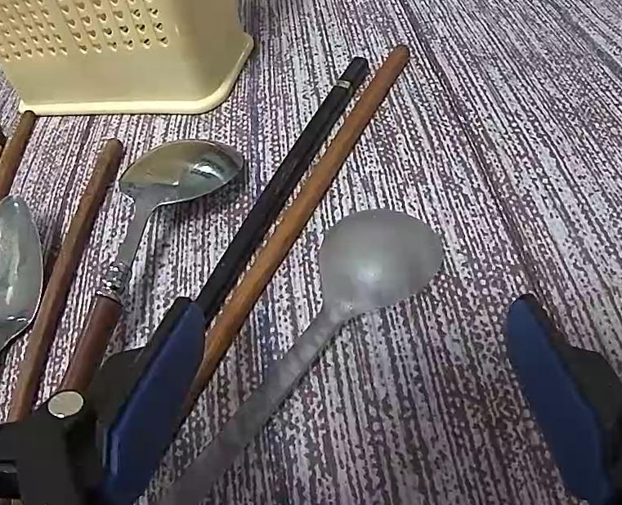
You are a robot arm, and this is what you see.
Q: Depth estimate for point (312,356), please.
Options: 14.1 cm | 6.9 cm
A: 14.1 cm
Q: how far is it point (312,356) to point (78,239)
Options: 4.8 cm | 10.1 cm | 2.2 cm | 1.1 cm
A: 10.1 cm
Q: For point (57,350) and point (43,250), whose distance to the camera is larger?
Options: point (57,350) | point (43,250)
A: point (43,250)
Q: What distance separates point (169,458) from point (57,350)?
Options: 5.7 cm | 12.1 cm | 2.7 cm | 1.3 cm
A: 5.7 cm
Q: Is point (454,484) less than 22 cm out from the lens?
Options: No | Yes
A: Yes
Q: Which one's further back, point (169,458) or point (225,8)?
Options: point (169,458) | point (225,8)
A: point (225,8)
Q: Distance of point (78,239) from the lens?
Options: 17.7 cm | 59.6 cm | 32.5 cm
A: 17.7 cm
